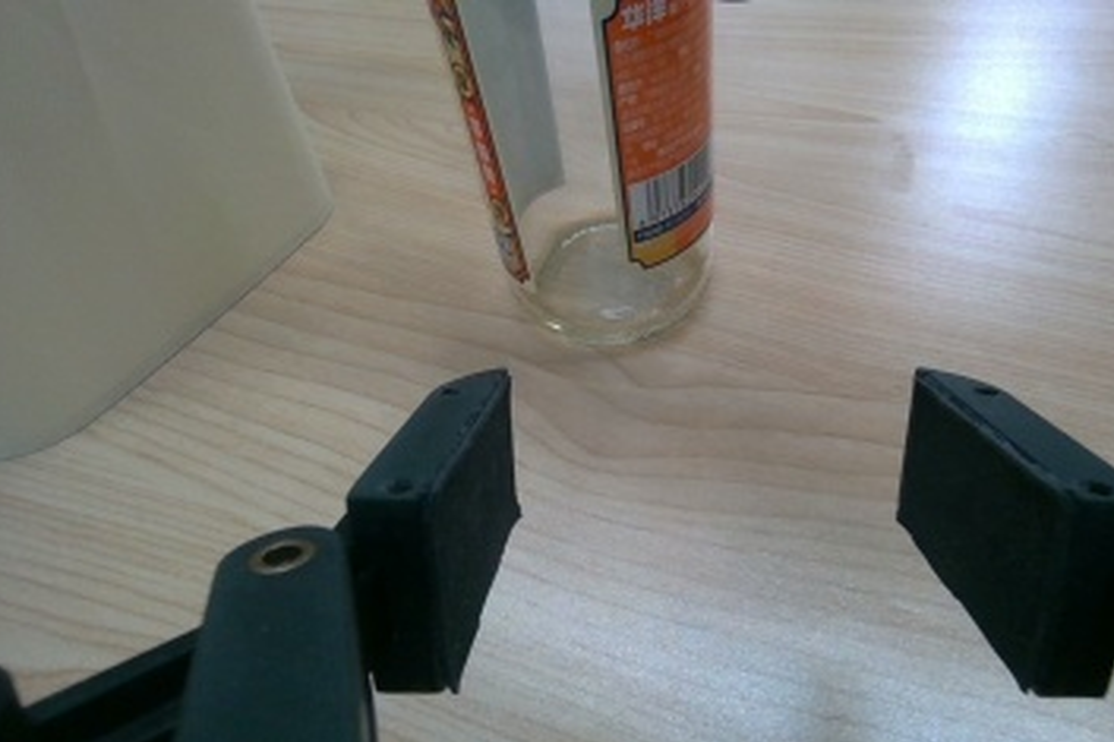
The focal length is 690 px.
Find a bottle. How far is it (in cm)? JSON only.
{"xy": [620, 64], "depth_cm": 13.6}
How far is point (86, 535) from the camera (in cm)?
16.6
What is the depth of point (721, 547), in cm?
15.2
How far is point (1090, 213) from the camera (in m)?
0.219
